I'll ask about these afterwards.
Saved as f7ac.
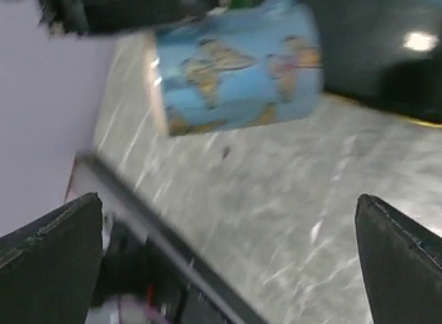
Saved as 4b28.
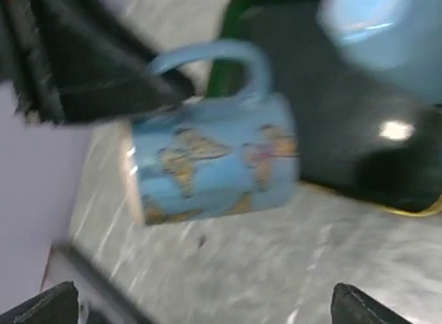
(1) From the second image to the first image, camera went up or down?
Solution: down
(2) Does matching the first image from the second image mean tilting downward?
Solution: yes
